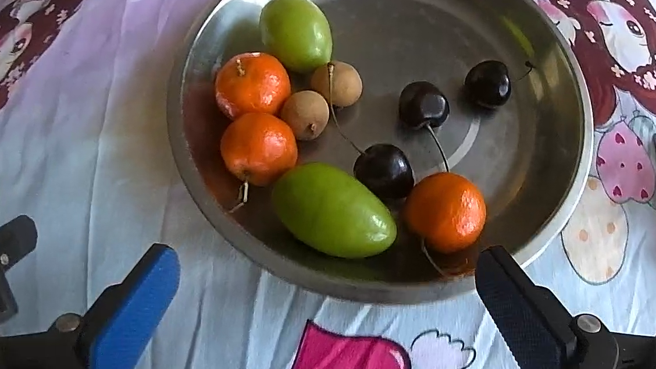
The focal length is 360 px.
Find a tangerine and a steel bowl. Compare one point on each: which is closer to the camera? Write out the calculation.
Tangerine: pixel (251, 82), depth ≈ 17.6 cm
Steel bowl: pixel (412, 11), depth ≈ 23.8 cm
Compare the depths: 17.6 < 23.8
Closer to the camera: tangerine
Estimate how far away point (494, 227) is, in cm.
16.0
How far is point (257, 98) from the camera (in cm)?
17.6
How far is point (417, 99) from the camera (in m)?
0.18
